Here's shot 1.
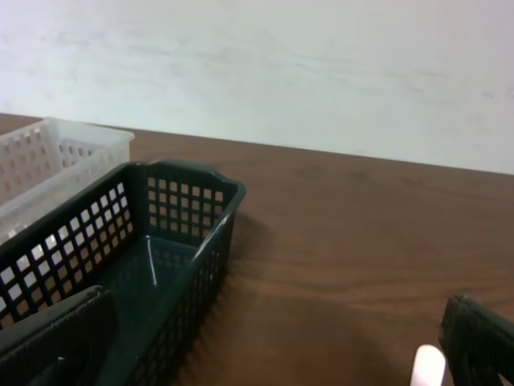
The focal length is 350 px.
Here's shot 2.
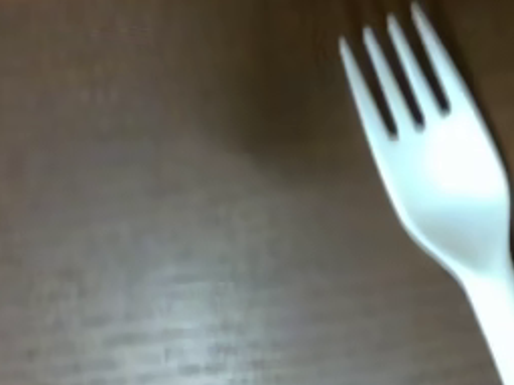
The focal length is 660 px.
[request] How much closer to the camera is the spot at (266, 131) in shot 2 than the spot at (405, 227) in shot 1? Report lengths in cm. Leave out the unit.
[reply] 27.8
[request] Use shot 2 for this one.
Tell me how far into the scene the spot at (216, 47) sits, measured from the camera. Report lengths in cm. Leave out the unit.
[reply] 14.9
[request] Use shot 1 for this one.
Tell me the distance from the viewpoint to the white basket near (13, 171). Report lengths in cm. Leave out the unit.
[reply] 38.3
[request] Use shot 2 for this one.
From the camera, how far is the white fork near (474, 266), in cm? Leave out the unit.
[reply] 15.0
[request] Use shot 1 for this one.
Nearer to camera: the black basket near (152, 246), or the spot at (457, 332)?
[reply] spot at (457, 332)
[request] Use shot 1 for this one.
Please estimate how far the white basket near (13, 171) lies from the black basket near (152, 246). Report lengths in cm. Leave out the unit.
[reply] 17.2
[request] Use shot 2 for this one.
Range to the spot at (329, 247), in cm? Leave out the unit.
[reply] 15.5
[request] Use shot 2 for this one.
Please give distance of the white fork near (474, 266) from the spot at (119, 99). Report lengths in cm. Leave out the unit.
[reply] 8.9
